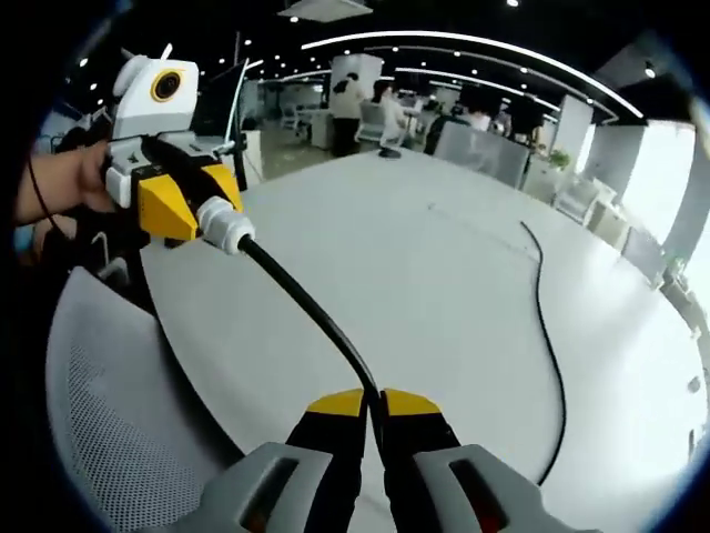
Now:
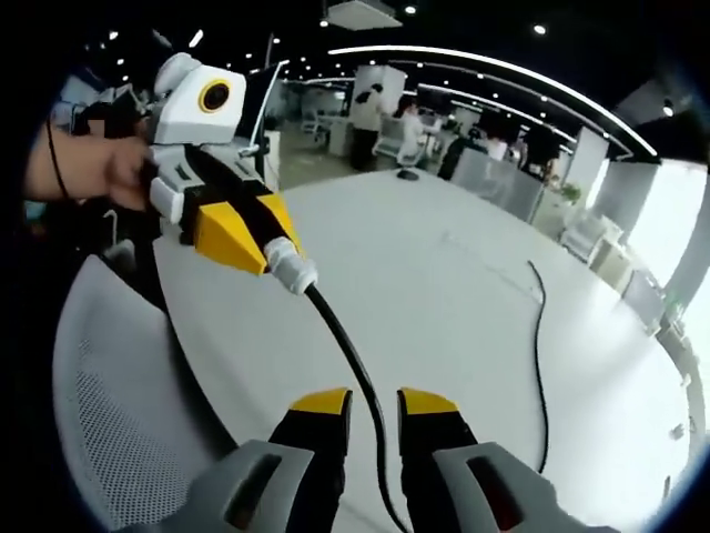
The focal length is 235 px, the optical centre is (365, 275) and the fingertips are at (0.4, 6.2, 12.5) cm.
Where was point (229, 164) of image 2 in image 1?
[181, 146]
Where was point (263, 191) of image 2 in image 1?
[210, 163]
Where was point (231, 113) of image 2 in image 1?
[184, 100]
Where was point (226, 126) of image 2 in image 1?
[181, 112]
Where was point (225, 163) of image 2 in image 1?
[178, 146]
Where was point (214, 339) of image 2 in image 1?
[201, 335]
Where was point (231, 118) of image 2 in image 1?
[185, 104]
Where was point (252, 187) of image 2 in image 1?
[200, 161]
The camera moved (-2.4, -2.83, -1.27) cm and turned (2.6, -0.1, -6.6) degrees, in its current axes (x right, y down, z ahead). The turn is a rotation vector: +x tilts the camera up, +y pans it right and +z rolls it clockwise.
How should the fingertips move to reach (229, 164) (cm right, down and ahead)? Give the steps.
In image 1: (181, 146)
Lens distortion: too large to triangulate
Estimated depth ≈ 13.4 cm
Right of the camera ≈ -9.8 cm
Down from the camera ≈ -8.0 cm
From the fingertips = (right, down, depth) - fingertips = (-9.8, -8.0, 13.4) - (0.4, 6.2, 12.5) = (-10.2, -14.2, 0.9) cm
Would closing now pinch that exact spot? no
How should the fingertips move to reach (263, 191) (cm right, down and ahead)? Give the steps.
In image 1: (210, 163)
Lens distortion: too large to triangulate
Estimated depth ≈ 13.5 cm
Right of the camera ≈ -6.6 cm
Down from the camera ≈ -5.5 cm
From the fingertips = (right, down, depth) - fingertips = (-6.6, -5.5, 13.5) - (0.4, 6.2, 12.5) = (-7.0, -11.7, 1.0) cm
Would closing now pinch that exact spot? no
